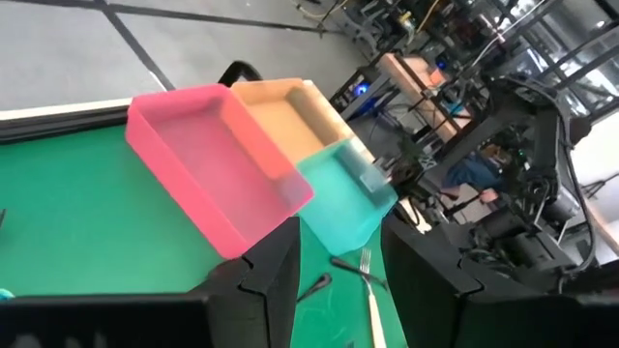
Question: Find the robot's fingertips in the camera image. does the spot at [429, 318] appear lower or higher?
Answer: lower

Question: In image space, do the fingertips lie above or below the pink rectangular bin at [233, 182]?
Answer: below

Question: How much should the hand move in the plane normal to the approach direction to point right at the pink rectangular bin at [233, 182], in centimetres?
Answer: left: 14.3, then down: 13.0

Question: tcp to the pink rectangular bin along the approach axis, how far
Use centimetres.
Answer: 39.0

